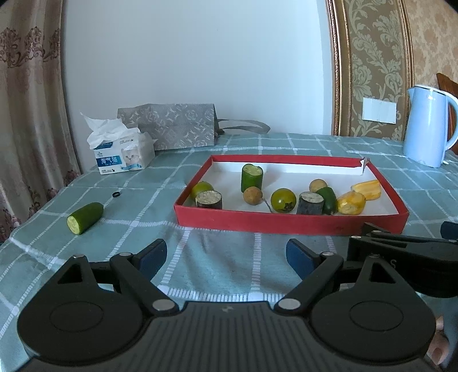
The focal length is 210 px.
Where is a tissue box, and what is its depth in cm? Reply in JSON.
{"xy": [132, 151], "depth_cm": 45.4}
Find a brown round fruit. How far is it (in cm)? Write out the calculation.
Pixel: (252, 195)
Edges: (243, 195), (262, 195)
Size in pixels = 262 - 243 = 19 px
Actual size: about 2.8 cm
Depth = focal length * actual size / size in pixels = 210 * 2.8 / 19 = 30.9 cm
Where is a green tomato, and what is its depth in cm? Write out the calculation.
Pixel: (283, 199)
Edges: (274, 191), (292, 209)
Size in pixels = sqrt((292 - 274)^2 + (209 - 191)^2) = 25 px
Actual size: about 3.5 cm
Depth = focal length * actual size / size in pixels = 210 * 3.5 / 25 = 29.4 cm
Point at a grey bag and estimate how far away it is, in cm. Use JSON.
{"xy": [177, 126], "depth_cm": 56.0}
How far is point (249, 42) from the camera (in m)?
0.685
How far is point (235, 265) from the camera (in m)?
0.218
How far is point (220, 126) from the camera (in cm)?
66.6
